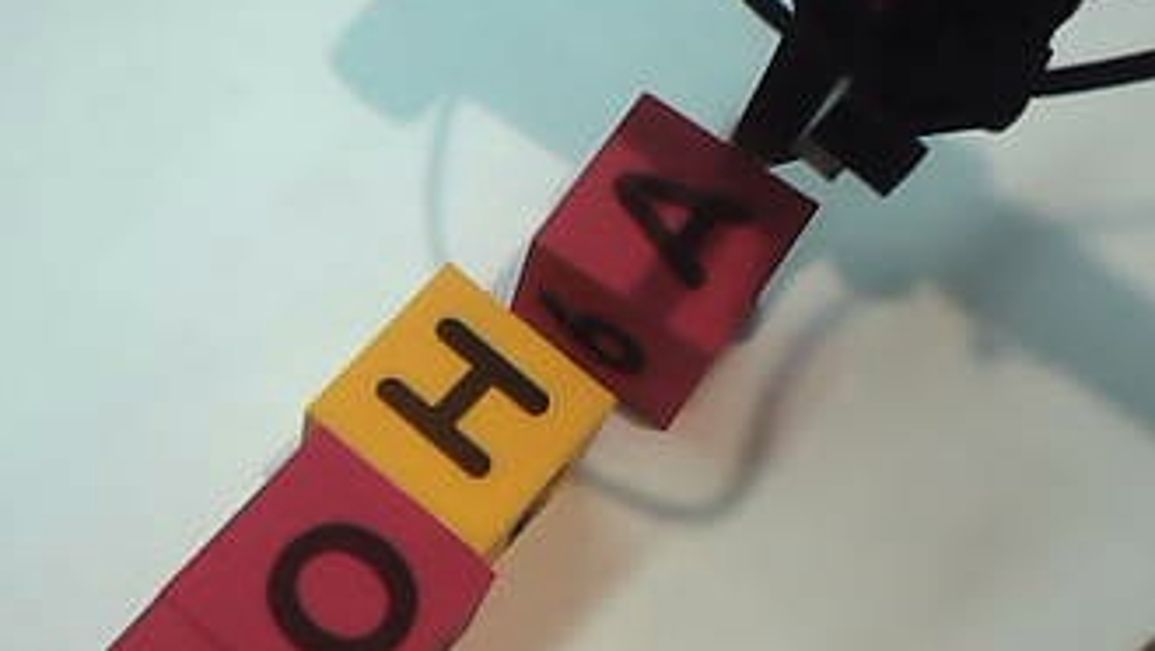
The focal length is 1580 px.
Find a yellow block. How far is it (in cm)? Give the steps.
Location: (460, 400)
Edge pixels: (376, 339), (556, 479)
Apparent size = sqrt((556 - 376)**2 + (479 - 339)**2) = 228 px
Real size ~ 5.1 cm
Distance = focal length * real size / apparent size = 1580 * 5.1 / 228 = 35.3 cm
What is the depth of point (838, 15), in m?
0.308
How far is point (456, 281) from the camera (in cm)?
36.3
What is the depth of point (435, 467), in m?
0.346
